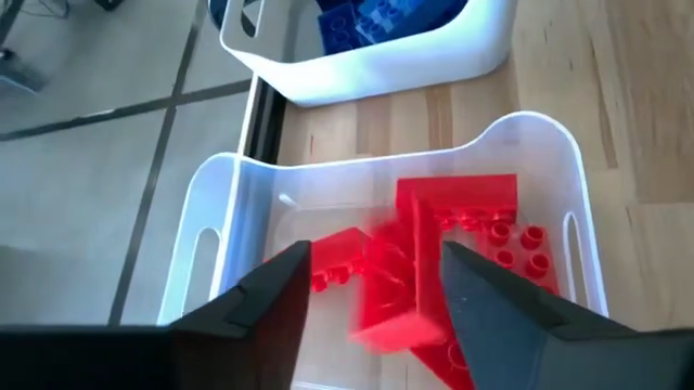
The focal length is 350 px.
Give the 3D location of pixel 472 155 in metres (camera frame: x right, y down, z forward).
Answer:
(0.067, -0.023, 0.192)

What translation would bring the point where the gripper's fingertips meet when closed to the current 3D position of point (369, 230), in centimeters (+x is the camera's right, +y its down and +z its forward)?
(0.3, 0.2, 12.1)

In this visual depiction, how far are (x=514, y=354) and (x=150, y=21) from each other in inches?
103.44

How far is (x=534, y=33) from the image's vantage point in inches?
9.29

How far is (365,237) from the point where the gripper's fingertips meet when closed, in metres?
0.096

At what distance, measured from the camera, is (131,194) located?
1.654 metres

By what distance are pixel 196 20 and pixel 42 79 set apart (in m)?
1.357

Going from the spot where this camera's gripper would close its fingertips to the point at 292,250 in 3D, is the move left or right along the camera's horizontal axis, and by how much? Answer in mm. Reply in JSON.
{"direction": "left", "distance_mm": 26}

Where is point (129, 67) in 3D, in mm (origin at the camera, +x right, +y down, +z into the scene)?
(-1283, -761, 2030)

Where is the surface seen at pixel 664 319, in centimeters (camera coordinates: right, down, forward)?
(14.8, 5.7, 16.3)

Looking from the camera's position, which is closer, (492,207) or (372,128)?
(492,207)

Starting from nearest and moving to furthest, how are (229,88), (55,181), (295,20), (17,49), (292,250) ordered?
(292,250) → (295,20) → (229,88) → (55,181) → (17,49)

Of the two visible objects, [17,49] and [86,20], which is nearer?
[86,20]

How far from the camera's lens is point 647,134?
0.625ft

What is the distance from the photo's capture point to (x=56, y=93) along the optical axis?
7.390 ft

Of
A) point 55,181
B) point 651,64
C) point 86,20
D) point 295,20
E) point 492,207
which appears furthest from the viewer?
point 86,20

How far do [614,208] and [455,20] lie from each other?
132 millimetres

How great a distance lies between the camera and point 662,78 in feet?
0.646

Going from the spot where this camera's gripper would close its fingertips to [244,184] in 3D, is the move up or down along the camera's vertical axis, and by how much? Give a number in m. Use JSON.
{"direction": "up", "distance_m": 0.027}

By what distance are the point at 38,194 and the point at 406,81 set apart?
2.482 meters

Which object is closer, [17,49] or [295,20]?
[295,20]

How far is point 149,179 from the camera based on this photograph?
5.381 ft

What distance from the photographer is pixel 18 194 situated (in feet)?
6.669

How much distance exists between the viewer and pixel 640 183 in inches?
7.26

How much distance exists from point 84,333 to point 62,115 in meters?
2.789

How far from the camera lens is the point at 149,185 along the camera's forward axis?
5.335ft

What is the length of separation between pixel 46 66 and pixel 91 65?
54.9cm
